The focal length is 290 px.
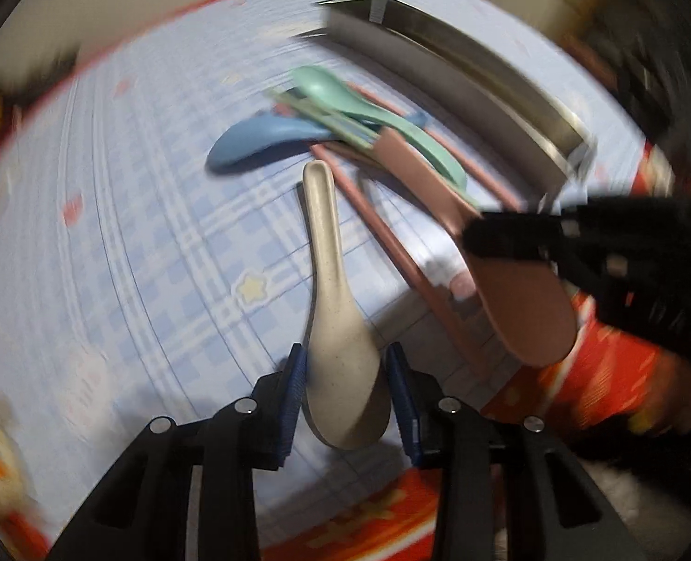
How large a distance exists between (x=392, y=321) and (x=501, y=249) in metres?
0.06

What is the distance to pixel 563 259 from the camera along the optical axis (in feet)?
0.26

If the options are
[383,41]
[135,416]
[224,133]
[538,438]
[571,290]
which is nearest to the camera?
[538,438]

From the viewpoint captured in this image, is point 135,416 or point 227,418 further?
point 135,416

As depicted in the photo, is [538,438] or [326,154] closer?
[538,438]

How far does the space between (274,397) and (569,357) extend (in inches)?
7.08

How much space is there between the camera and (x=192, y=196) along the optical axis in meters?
0.14

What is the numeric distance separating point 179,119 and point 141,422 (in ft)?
0.65

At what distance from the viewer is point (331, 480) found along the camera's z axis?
0.368 feet

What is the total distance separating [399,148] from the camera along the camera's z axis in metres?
0.13

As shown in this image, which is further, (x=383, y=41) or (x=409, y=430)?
(x=383, y=41)

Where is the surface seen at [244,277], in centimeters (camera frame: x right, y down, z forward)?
(-4.9, -0.2, 13.5)

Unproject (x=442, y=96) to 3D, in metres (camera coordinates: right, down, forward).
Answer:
(0.079, -0.150, 0.190)

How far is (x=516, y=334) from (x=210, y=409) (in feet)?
0.46

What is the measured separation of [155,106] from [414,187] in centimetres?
21.4

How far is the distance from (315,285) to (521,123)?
0.18 metres

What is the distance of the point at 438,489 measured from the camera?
114 millimetres

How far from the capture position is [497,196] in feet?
0.55

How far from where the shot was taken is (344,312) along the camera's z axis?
0.13 meters

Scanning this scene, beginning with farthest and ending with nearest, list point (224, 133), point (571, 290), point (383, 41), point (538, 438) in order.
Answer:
point (383, 41)
point (224, 133)
point (571, 290)
point (538, 438)

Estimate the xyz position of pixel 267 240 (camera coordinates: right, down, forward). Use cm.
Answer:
(-4.0, -2.0, 14.1)

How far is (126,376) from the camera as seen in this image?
0.369ft

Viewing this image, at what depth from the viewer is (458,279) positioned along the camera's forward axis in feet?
0.48
